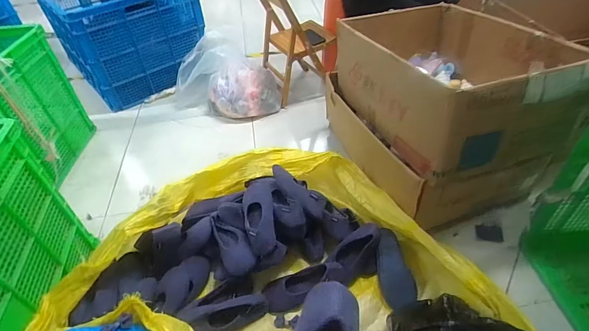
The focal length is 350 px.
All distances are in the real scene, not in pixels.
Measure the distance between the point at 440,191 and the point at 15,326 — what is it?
3.763ft

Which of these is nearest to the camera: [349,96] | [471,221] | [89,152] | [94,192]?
[471,221]

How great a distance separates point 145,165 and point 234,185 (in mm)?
650

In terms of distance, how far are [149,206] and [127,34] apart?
1149 mm

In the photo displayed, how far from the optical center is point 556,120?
103.8 centimetres

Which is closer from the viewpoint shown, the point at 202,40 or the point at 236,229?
the point at 236,229

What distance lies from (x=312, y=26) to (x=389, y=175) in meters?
1.099

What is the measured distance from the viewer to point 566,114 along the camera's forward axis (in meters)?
0.991

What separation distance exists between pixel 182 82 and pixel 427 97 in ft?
4.517

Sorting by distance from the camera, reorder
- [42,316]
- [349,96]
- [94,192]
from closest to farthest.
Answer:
1. [42,316]
2. [349,96]
3. [94,192]

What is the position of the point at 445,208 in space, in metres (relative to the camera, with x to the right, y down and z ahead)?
(0.483, 0.138, 1.124)

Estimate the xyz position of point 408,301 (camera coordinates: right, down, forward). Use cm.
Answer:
(30.9, 37.0, 95.4)

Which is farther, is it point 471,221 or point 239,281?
point 471,221

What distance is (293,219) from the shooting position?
1.070 metres

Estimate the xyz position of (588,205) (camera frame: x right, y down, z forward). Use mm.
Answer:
(857, 118, 1022)

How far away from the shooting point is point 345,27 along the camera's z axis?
49.25 inches

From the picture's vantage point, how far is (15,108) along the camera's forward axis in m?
1.298

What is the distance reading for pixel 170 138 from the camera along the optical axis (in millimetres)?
1789

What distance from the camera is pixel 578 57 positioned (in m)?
0.921

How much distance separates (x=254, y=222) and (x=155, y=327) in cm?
40.8

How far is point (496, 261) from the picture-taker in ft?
3.517

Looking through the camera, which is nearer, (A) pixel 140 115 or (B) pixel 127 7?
(B) pixel 127 7

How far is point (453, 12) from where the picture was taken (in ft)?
4.411
